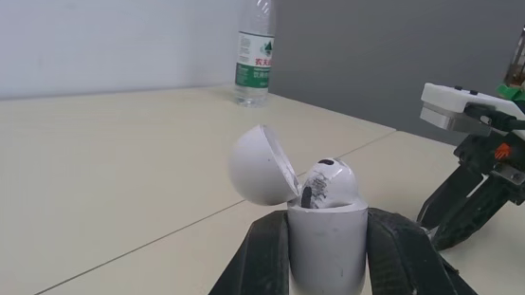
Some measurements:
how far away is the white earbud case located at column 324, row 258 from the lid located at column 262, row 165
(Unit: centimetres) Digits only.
2.6
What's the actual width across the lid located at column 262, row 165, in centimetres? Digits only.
1.5
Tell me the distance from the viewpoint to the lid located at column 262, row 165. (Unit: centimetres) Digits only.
8.9
